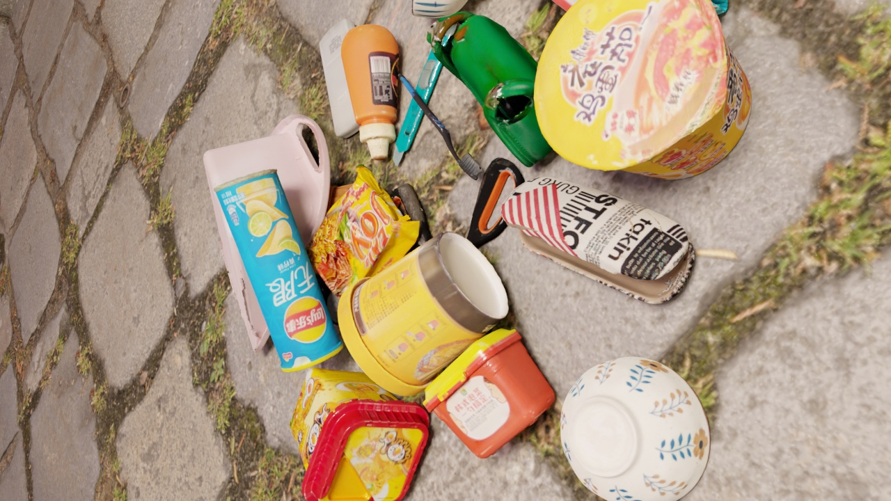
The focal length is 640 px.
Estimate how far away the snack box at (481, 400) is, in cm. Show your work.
Edges: (429, 411), (517, 331)
Actual size ≈ 10.3 cm
Apparent size = sqrt((517 - 429)^2 + (411 - 331)^2) = 119 px
Depth = focal length * actual size / apparent size = 640 * 10.3 / 119 = 55.4 cm
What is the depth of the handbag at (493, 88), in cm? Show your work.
Edges: (443, 17), (549, 153)
Actual size ≈ 15.2 cm
Apparent size = sqrt((549 - 443)^2 + (153 - 17)^2) = 172 px
Depth = focal length * actual size / apparent size = 640 * 15.2 / 172 = 56.6 cm
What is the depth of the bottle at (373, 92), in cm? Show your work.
Edges: (373, 24), (373, 159)
Actual size ≈ 15.5 cm
Apparent size = 159 - 24 = 135 px
Depth = focal length * actual size / apparent size = 640 * 15.5 / 135 = 73.5 cm
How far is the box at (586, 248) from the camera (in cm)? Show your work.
Edges: (509, 194), (690, 274)
Actual size ≈ 16.2 cm
Apparent size = sqrt((690 - 509)^2 + (274 - 194)^2) = 198 px
Depth = focal length * actual size / apparent size = 640 * 16.2 / 198 = 52.4 cm
